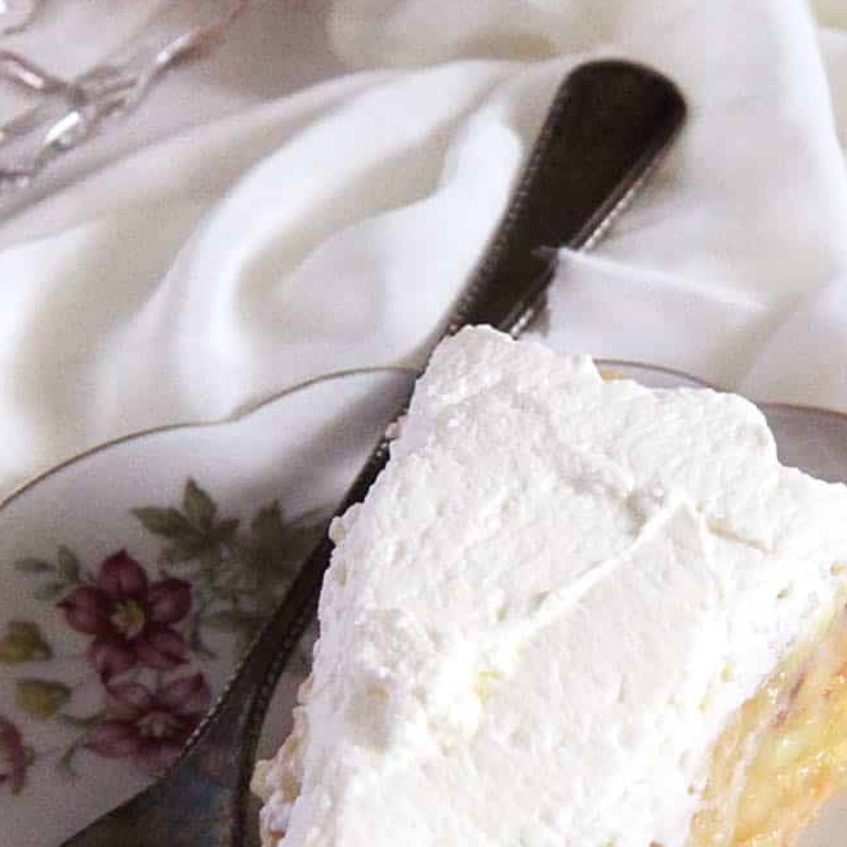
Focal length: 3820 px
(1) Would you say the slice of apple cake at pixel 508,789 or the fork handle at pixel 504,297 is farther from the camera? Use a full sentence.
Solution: Between the slice of apple cake at pixel 508,789 and the fork handle at pixel 504,297, the object deeper in the scene is the fork handle.
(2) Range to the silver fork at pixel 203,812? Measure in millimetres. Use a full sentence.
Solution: The silver fork at pixel 203,812 is at a depth of 451mm.
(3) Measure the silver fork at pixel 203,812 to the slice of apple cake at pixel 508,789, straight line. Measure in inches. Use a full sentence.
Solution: Measured in 3D, the distance from the silver fork at pixel 203,812 to the slice of apple cake at pixel 508,789 is 1.9in.
